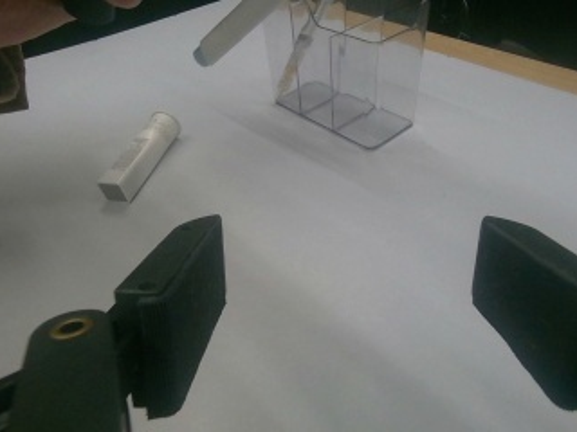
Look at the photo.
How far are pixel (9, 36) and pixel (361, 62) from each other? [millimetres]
About 218 mm apart.
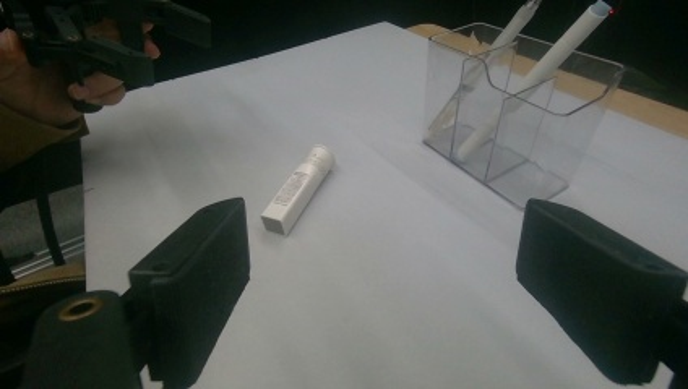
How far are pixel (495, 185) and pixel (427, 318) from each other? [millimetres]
About 133 mm apart.
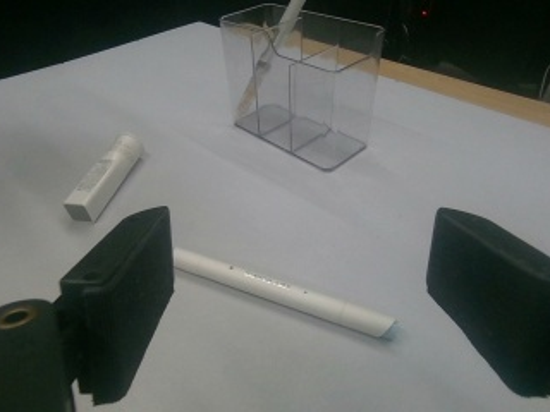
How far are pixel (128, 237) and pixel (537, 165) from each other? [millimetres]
About 343 mm apart.
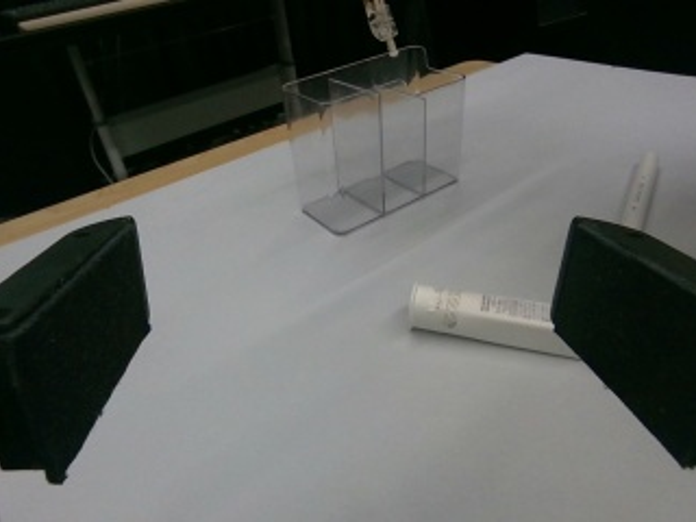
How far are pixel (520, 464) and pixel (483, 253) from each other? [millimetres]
About 153 mm apart.
